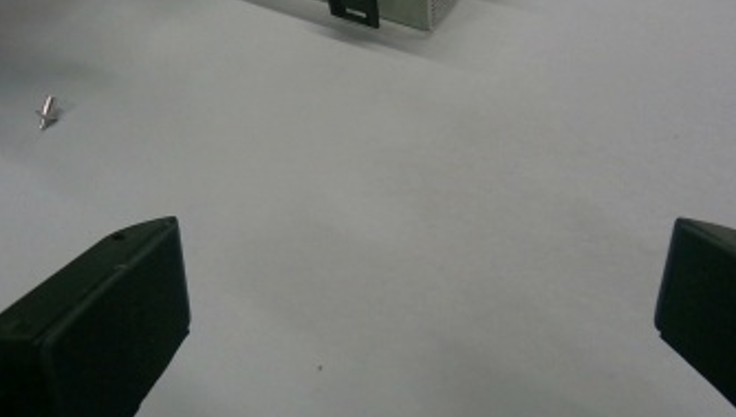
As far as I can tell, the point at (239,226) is nineteen centimetres from the camera.
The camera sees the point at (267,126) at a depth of twenty-two centimetres.
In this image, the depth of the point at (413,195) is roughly nineteen centimetres.
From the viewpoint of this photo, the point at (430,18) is twenty-two centimetres away.
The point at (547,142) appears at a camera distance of nineteen centimetres.
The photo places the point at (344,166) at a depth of twenty centimetres.
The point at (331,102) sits twenty-two centimetres from the camera.
